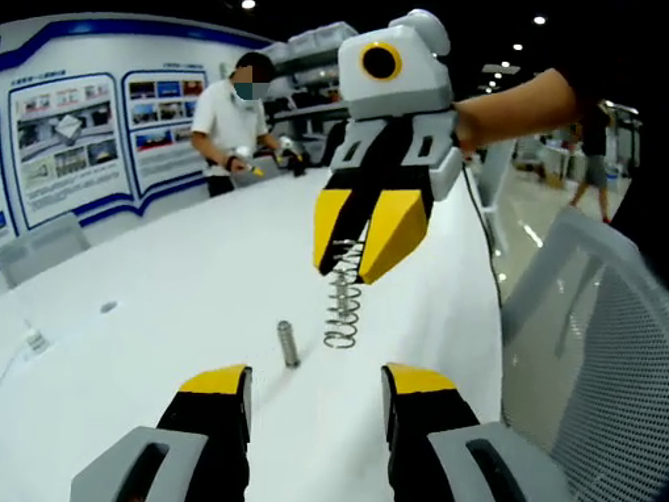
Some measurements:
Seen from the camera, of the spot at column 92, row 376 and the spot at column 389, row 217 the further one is the spot at column 92, row 376.
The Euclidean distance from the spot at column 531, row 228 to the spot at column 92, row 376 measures 3228 mm.
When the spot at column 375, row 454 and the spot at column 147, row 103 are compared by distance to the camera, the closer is the spot at column 375, row 454.
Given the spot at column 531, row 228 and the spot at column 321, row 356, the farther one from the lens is the spot at column 531, row 228.
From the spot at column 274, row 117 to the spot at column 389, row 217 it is 2590 mm.
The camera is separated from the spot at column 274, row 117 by 2335 mm.
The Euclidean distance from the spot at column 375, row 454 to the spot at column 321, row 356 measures 132 mm.
